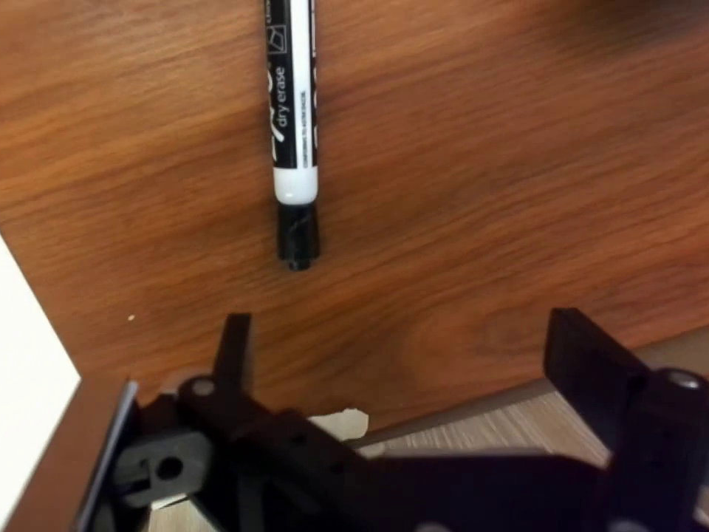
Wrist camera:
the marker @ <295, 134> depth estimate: 19.6 cm.
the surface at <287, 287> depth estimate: 22.9 cm.
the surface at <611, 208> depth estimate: 23.5 cm.
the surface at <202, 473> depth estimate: 11.2 cm.
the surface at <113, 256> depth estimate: 21.5 cm.
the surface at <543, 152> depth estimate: 22.3 cm.
